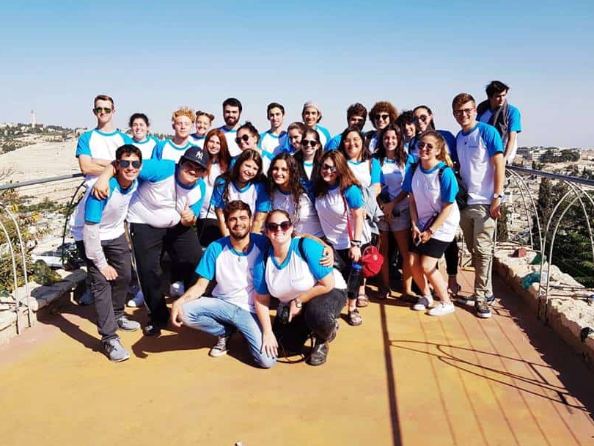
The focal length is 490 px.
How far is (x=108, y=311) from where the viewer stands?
4.05 meters

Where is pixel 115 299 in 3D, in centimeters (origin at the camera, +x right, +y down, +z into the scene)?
(-168, 71, 454)

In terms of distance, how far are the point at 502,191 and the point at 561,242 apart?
540 inches

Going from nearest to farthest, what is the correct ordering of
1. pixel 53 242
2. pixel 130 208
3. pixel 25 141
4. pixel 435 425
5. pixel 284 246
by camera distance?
pixel 435 425, pixel 284 246, pixel 130 208, pixel 53 242, pixel 25 141

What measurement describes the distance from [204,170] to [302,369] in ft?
6.23

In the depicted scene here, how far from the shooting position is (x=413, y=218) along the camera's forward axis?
187 inches

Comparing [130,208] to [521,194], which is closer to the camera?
[130,208]

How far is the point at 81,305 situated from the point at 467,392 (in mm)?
4130

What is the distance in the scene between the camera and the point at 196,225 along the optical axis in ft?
17.5

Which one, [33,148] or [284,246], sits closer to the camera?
[284,246]

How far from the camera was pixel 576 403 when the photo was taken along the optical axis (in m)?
3.25

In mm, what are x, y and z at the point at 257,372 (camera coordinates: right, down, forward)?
(-303, 1158, 3784)

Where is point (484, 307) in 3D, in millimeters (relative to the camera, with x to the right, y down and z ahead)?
(1870, 845, 4818)

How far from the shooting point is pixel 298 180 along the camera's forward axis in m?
4.32

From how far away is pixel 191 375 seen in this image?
3.74m

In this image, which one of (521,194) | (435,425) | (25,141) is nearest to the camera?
(435,425)

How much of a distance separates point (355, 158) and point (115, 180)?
216 centimetres

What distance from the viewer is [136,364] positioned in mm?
3948

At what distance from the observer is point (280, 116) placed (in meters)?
6.07

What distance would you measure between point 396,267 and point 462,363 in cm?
234

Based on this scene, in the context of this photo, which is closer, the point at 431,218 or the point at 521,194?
the point at 431,218

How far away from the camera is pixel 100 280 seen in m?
4.01

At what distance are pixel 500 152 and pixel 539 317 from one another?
1.67 m
